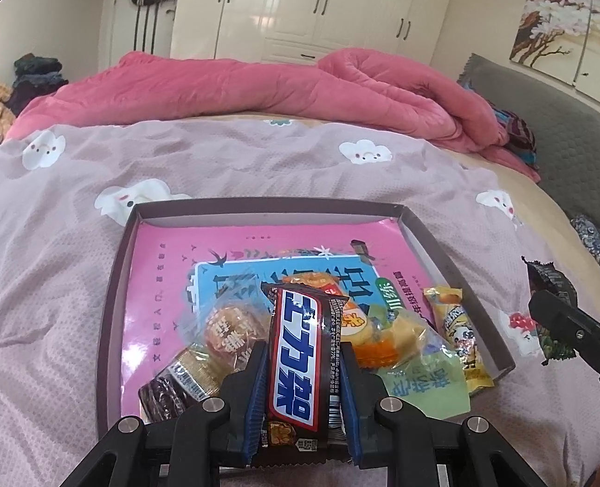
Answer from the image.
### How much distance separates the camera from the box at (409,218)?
Close to 0.326 m.

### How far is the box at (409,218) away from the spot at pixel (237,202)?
The distance is about 0.199 m.

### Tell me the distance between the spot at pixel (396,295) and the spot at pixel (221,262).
About 0.164 m apart.

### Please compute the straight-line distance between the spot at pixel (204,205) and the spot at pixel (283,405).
Roughly 0.219 m in a straight line.

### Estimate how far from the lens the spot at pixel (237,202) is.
Around 0.278 m.

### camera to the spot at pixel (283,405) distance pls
About 0.090 m from the camera.

